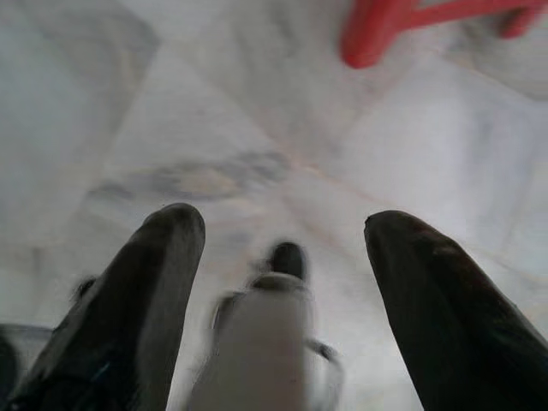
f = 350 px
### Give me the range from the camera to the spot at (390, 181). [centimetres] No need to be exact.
63 cm

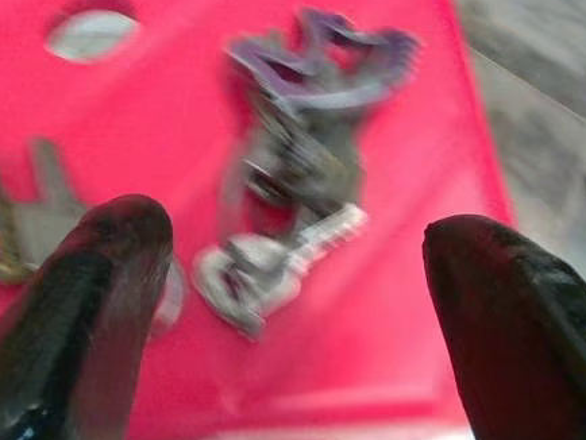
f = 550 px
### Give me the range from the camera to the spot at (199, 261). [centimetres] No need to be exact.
14 cm

